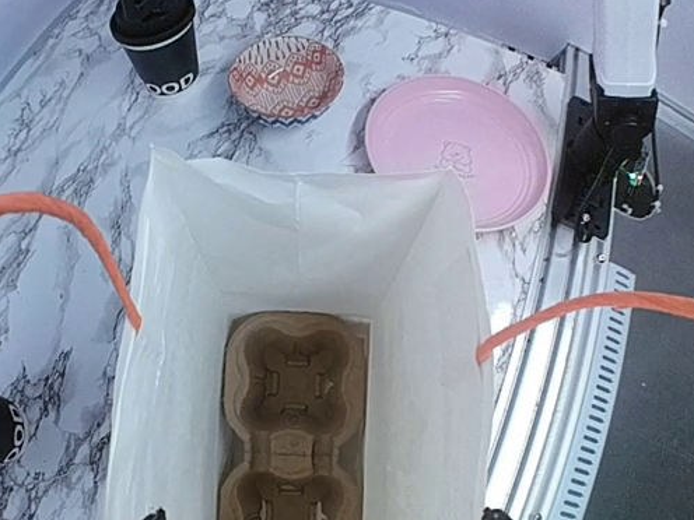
Give the depth of the spot at pixel column 107, row 34 relative to the camera. Use a full sentence. The spot at pixel column 107, row 34 is at a depth of 54.4 cm.
Could you estimate how far the spot at pixel column 287, row 311 is from the camera? Use a full sentence. Looking through the camera, the spot at pixel column 287, row 311 is about 35.7 cm away.
Quick sanity check: the spot at pixel column 633, row 441 more than 70 cm out from the camera? Nope.
